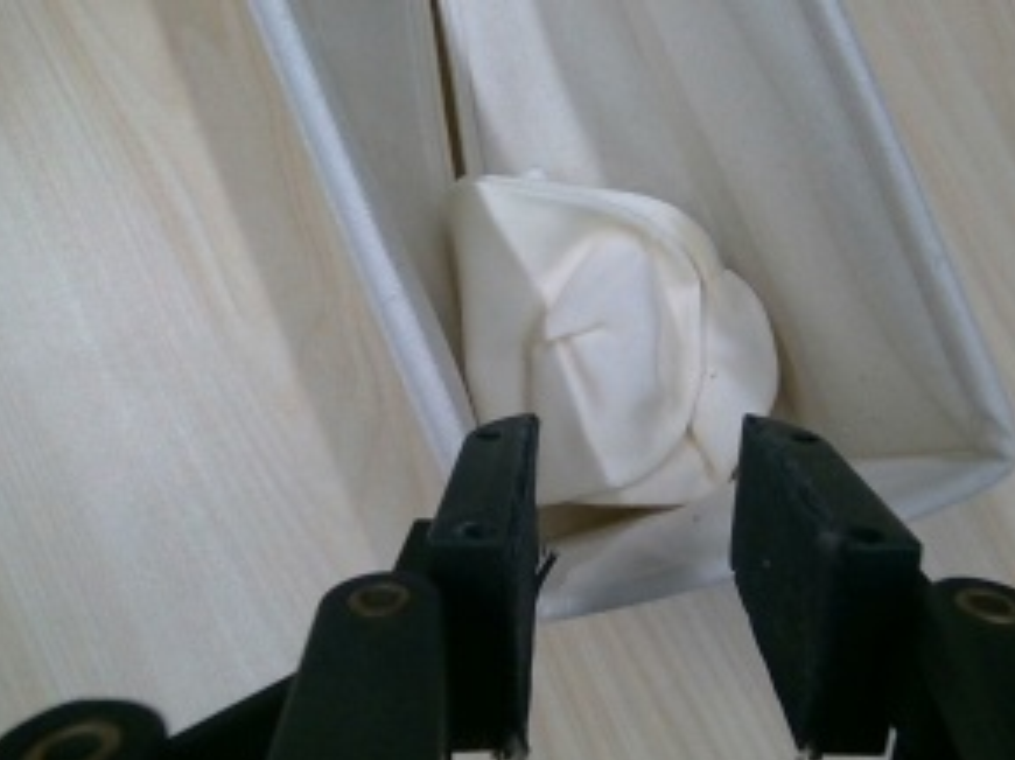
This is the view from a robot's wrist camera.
[INFO] the white cloth camera range: 7.4 in
[INFO] the white cloth width estimate: 3.2 in
